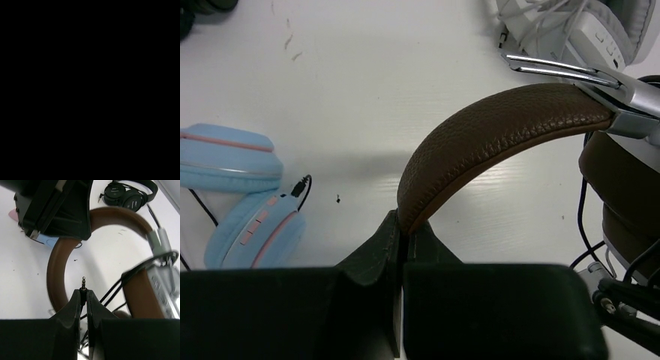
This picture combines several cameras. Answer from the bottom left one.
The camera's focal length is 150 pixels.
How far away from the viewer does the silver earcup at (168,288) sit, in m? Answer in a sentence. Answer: In this image, the depth of the silver earcup at (168,288) is roughly 0.130 metres.
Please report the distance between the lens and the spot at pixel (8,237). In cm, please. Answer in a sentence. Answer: The distance between the lens and the spot at pixel (8,237) is 40.1 centimetres.
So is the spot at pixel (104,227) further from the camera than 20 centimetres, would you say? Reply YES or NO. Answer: YES
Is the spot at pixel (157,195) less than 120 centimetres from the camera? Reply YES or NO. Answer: YES
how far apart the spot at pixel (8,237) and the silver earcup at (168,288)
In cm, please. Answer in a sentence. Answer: In the real scene, the spot at pixel (8,237) and the silver earcup at (168,288) are separated by 41.5 centimetres, point to point.
